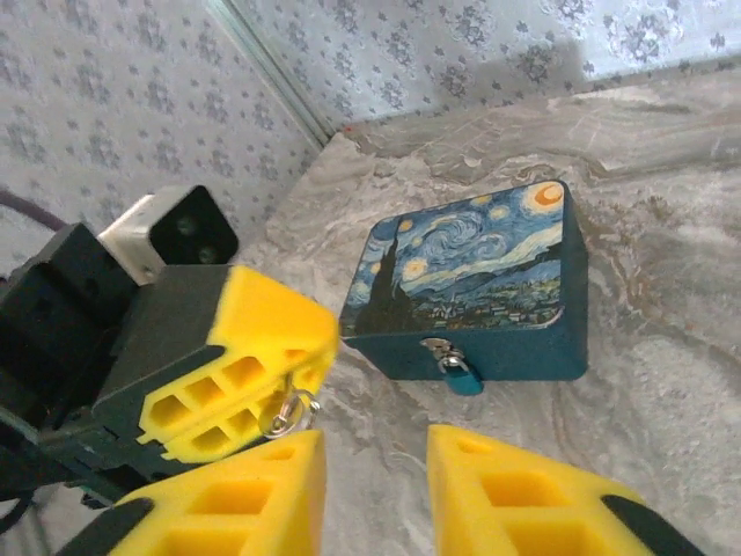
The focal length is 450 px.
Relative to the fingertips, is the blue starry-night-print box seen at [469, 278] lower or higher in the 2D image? higher
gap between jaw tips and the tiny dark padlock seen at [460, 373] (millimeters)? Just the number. 248
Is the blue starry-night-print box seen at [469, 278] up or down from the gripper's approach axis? down
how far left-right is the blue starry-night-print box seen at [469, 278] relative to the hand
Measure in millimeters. right by 66
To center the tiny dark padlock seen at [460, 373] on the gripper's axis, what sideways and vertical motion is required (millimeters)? right by 62 and down by 135
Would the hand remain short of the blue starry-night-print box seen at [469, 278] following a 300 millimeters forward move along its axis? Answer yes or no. no
